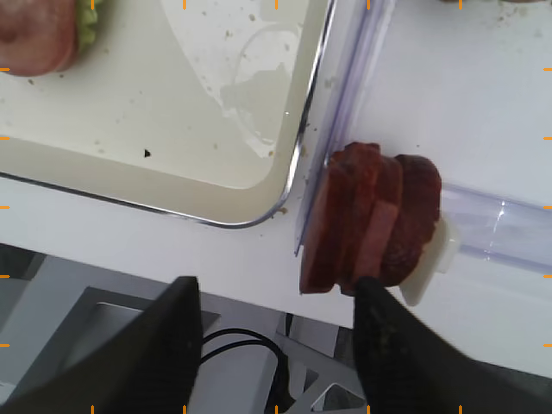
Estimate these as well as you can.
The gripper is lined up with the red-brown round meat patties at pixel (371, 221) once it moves 3.5cm right and 0.8cm up.
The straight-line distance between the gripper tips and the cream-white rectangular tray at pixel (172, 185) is 11.7cm.
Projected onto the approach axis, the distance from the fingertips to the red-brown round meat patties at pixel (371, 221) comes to 4.3cm.
